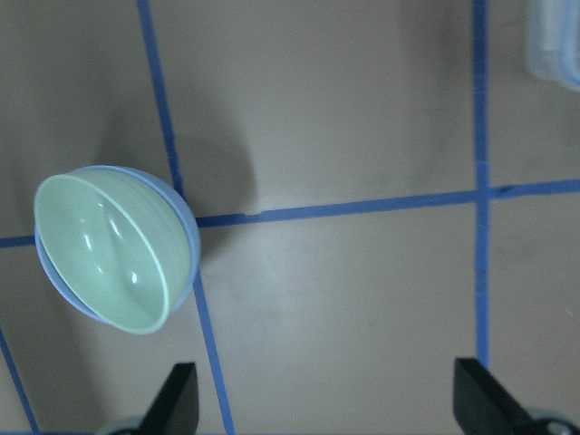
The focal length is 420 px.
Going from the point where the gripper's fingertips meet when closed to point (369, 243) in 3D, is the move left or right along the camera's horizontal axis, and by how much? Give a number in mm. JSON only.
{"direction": "right", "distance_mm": 53}

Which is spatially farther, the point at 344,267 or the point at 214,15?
the point at 344,267

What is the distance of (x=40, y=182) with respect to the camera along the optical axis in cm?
38.8

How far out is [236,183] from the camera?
0.356 meters

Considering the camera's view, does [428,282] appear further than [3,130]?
No

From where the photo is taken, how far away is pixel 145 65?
339 mm

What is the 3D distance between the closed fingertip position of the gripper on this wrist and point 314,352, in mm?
241

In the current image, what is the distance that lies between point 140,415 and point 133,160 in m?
0.276

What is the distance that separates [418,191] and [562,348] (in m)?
0.183

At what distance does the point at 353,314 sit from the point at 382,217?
0.302ft

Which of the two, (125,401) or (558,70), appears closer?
(558,70)

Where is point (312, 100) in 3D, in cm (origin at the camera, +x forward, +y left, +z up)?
(32.6, -1.6, 9.1)

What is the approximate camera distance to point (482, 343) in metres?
0.362

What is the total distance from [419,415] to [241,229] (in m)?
0.240

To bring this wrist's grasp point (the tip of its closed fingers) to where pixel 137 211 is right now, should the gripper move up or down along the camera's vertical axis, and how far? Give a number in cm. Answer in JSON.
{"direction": "up", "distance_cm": 6.2}

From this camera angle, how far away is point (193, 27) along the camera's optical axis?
0.325 meters

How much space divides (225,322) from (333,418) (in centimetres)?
14.2

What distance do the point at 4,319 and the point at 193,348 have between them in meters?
0.212

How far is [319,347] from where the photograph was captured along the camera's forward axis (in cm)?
38.9

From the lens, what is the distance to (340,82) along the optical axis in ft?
1.044

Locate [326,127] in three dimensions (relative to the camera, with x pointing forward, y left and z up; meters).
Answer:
(0.330, -0.027, 0.071)

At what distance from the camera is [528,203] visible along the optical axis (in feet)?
1.053

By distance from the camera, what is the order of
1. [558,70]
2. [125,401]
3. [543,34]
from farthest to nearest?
[125,401] → [543,34] → [558,70]

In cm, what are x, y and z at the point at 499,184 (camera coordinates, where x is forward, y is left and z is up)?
(32.1, -15.8, 2.5)

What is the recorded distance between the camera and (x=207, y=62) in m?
0.331

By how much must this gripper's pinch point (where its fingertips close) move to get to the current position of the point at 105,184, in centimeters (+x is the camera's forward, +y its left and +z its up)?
(12.2, 13.7, 8.0)

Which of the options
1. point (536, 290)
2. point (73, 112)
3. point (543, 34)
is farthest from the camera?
point (73, 112)
